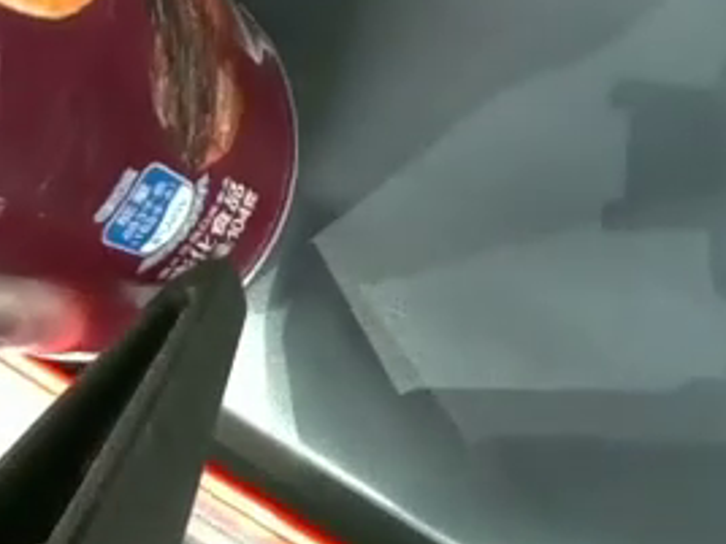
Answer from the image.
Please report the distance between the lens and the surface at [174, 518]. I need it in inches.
4.1 in
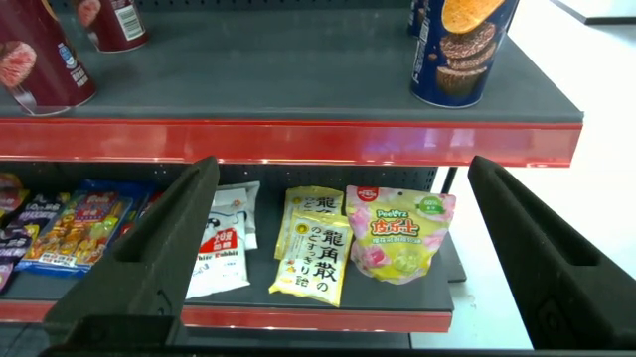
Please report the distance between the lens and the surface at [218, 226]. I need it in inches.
26.6 in
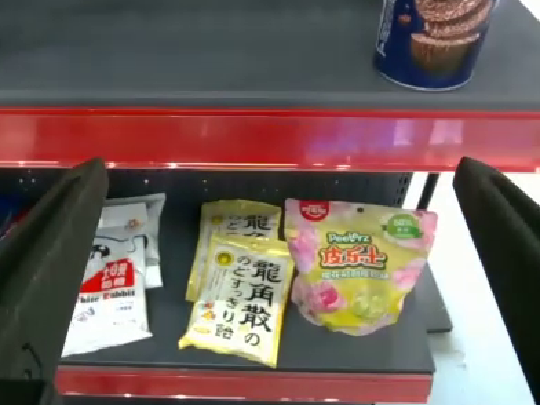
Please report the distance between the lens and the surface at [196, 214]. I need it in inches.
31.4 in
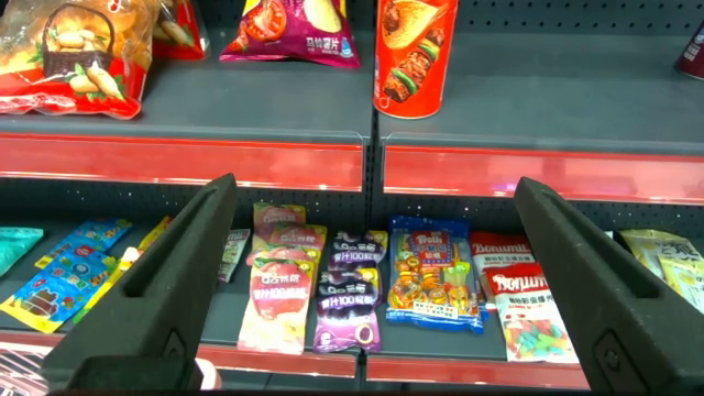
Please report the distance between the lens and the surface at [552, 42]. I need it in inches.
19.3 in
